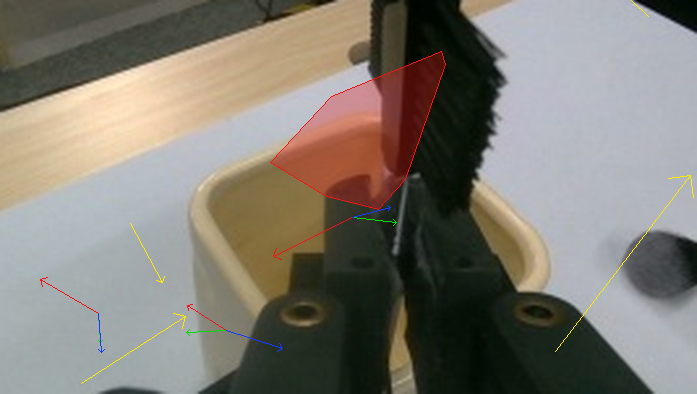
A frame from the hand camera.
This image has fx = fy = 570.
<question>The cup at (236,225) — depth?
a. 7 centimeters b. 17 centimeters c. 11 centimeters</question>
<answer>b</answer>
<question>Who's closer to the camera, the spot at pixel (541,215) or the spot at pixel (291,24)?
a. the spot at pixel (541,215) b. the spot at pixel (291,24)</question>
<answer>a</answer>
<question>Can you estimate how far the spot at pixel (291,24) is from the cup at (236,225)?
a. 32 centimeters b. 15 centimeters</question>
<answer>a</answer>
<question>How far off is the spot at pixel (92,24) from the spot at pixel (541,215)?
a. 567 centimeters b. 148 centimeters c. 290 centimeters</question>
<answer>b</answer>
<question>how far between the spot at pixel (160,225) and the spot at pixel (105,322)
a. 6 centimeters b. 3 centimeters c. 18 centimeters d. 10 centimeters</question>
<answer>a</answer>
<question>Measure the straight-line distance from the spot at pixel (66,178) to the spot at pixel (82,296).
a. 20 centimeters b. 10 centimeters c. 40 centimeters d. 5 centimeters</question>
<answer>b</answer>
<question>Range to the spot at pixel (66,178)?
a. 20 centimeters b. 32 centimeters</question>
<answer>b</answer>
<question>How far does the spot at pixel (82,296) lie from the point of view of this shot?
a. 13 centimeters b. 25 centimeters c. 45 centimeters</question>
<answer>b</answer>
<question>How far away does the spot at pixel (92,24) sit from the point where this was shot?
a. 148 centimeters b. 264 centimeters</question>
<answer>a</answer>
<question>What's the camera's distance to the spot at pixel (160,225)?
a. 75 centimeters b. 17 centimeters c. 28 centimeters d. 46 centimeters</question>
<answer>c</answer>
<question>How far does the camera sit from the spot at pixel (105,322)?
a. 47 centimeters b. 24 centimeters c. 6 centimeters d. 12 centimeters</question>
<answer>b</answer>
